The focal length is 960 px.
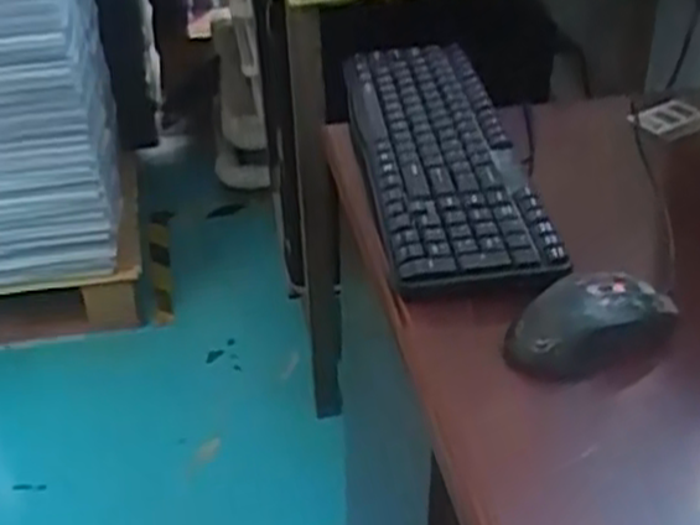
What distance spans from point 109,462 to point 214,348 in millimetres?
280

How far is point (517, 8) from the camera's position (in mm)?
1119

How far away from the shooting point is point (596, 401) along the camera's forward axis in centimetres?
58.7

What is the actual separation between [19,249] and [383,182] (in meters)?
0.92

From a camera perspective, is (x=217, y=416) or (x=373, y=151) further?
(x=217, y=416)

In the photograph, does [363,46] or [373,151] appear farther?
[363,46]

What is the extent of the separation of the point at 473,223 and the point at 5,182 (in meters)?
0.95

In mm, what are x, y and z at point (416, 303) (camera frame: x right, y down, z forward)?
(46, 28, 653)

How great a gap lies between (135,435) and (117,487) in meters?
0.10

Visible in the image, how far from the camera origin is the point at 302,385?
149.9cm

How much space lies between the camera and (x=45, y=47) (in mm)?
1298

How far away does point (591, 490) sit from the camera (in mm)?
524

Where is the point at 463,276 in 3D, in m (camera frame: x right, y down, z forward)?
(0.077, 0.010, 0.650)

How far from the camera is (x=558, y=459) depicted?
0.54 metres

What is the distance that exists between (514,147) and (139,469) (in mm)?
1069

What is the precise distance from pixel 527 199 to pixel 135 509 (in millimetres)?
1143

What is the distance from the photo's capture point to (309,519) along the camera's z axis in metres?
1.56

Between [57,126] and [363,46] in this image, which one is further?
[57,126]

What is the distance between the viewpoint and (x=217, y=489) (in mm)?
1612

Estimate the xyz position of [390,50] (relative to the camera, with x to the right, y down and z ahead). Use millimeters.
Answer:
(40, -209, 941)

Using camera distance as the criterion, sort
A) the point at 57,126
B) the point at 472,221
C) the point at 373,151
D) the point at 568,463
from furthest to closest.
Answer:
the point at 57,126, the point at 373,151, the point at 472,221, the point at 568,463

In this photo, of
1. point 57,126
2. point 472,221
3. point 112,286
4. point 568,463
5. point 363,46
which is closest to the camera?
point 568,463

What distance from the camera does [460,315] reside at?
652 millimetres
